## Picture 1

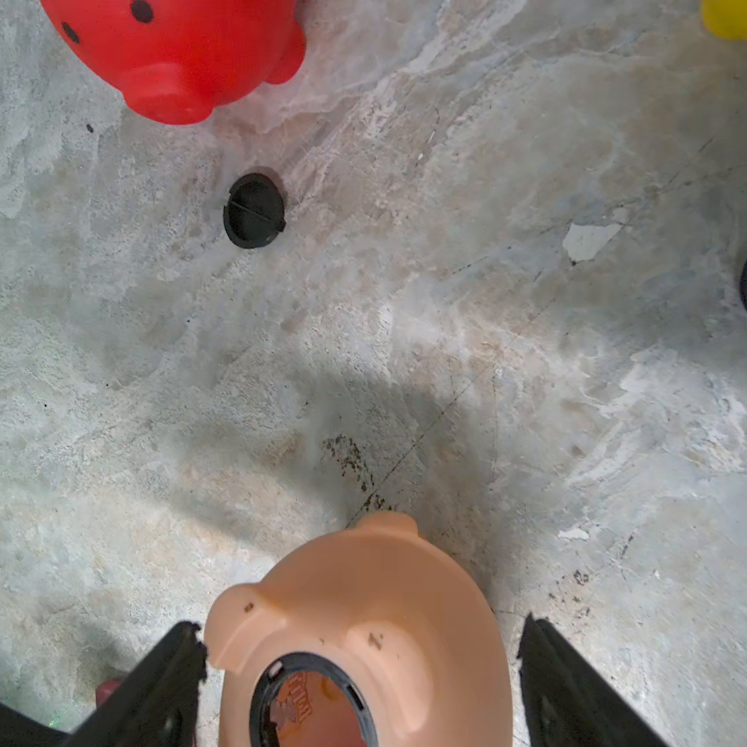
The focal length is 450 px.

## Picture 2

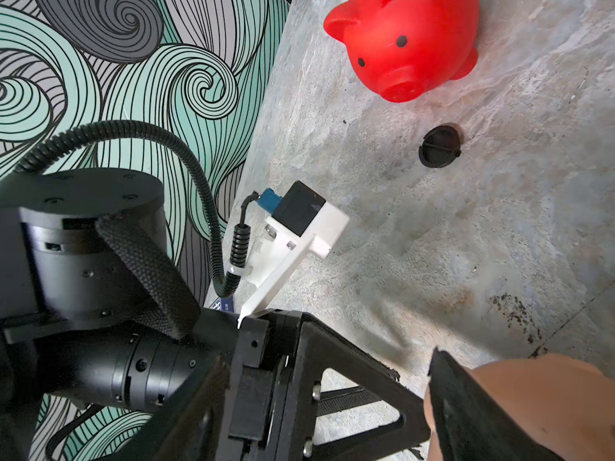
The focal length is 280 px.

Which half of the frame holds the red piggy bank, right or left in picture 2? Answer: right
